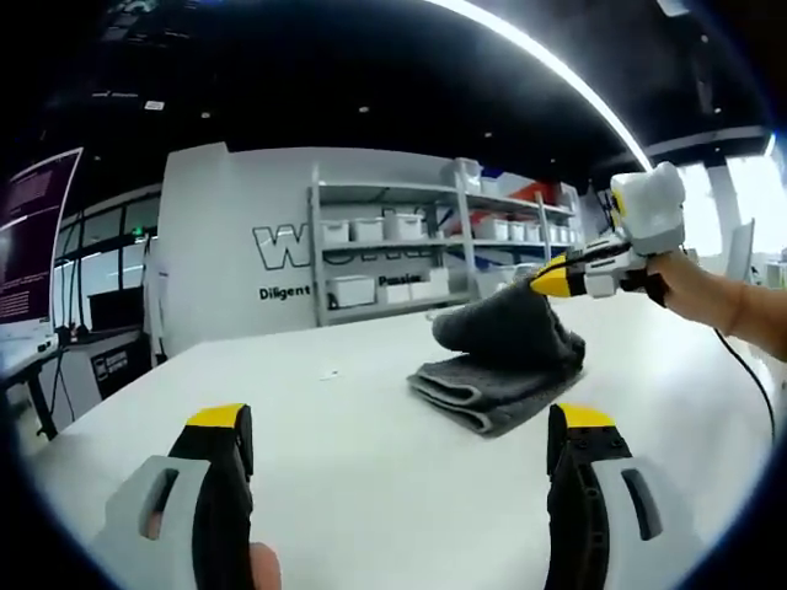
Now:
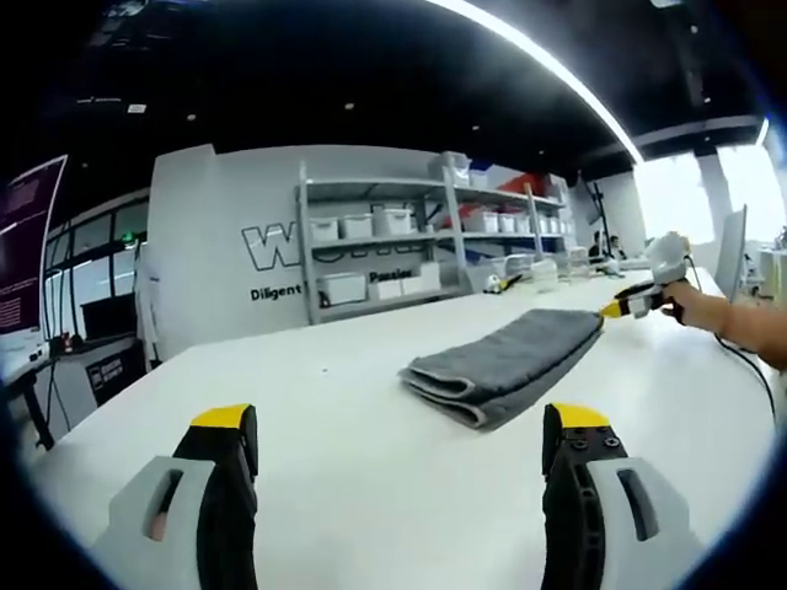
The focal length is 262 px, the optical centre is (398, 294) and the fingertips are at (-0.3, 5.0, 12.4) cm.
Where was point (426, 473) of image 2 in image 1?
[432, 475]
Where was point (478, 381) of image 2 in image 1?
[485, 389]
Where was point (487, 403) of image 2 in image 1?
[493, 410]
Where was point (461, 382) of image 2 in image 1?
[468, 390]
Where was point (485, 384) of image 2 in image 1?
[491, 392]
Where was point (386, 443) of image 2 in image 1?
[393, 445]
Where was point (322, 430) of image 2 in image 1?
[329, 430]
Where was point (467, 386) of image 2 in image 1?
[474, 394]
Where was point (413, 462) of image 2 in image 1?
[420, 465]
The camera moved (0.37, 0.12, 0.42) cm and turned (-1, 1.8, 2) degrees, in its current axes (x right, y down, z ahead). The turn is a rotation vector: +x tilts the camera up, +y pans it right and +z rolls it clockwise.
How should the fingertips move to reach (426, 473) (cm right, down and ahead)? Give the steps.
Match in image 1: (432, 475)
Lens distortion: too large to triangulate
Estimated depth ≈ 15.7 cm
Right of the camera ≈ 2.0 cm
Down from the camera ≈ 13.1 cm
Offset = (right, down, depth) - fingertips = (2.0, 13.1, 15.7) - (-0.3, 5.0, 12.4) = (2.3, 8.1, 3.3) cm
Between the fingers? no
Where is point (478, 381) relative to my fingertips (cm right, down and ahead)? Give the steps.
Match in image 1: (485, 389)
Lens distortion: small
Without the rotation = (485, 389) rotated by (1, -1.8, -2) degrees = (479, 380)
Shift in x = 479 - 478 = 1 px, too small to triangulate
Estimated depth ≈ 23.1 cm
Right of the camera ≈ 7.7 cm
Down from the camera ≈ 8.3 cm
Offset = (right, down, depth) - fingertips = (7.7, 8.3, 23.1) - (-0.3, 5.0, 12.4) = (8.0, 3.3, 10.7) cm
Between the fingers? no
